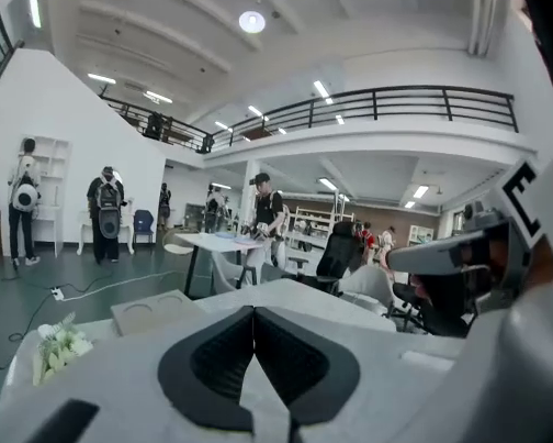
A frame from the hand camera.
the surface at 350,261 or the surface at 140,190 nearer to camera -> Going with the surface at 350,261.
the depth at the surface at 154,177? -> 2.89 m.
How far are the surface at 350,261 and the surface at 375,91 from each other? -> ~3.25 m
How much further from the lens than the surface at 133,134 is the surface at 228,157? -> It's 2.16 m deeper.
In this picture, how far from the camera is the surface at 336,153? -> It's about 2.94 m away.
Camera-to-surface at 375,91 range? -> 2.54 m.
Roughly how far is the surface at 154,177 from the surface at 140,190 in the actual scene? -> Best guess: 0.40 m.
